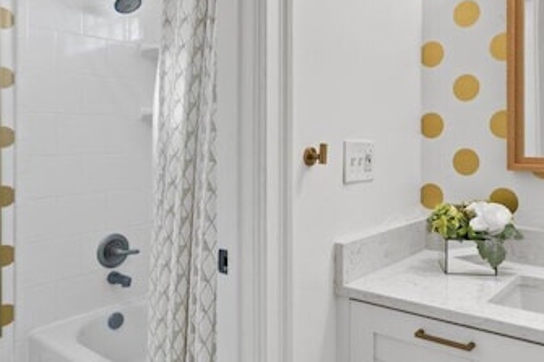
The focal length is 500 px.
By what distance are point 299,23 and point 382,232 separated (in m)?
0.64

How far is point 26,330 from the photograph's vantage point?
2286mm

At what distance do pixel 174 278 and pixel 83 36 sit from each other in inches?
59.5

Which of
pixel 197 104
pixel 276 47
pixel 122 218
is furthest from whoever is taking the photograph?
pixel 122 218

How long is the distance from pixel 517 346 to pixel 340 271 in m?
0.45

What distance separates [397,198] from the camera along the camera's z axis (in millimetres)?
1544

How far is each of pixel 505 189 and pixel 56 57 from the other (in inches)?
77.1

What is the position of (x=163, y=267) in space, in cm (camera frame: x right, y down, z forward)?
(-29, 23, 143)

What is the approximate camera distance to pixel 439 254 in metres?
1.58

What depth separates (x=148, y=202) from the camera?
275 cm

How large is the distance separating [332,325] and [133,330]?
1.59 m

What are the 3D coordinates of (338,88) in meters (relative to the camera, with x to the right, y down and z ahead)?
(0.18, -0.24, 1.28)

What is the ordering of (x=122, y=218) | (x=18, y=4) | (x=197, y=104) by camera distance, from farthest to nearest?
(x=122, y=218), (x=18, y=4), (x=197, y=104)

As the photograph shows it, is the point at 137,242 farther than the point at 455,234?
Yes

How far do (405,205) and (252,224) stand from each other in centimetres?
67

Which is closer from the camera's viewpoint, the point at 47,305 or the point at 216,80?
the point at 216,80

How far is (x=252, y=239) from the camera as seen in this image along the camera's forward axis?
1124 millimetres

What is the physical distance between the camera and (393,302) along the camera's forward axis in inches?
47.5

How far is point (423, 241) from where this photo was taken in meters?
1.62

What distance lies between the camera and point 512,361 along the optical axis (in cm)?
102

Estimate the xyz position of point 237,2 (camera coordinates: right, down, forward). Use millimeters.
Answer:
(-73, -402, 1111)

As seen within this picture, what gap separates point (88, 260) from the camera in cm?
248

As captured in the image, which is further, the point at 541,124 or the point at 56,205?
the point at 56,205
